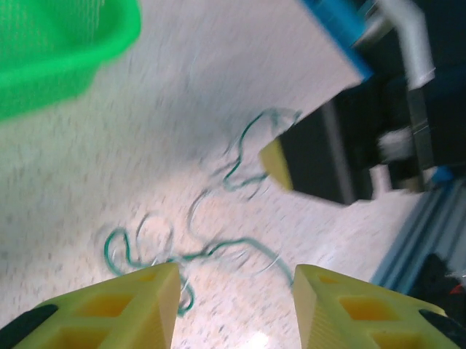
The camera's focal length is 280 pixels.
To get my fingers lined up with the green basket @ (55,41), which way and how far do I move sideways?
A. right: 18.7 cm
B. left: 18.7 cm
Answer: B
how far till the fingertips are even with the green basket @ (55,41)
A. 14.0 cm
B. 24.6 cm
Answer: B
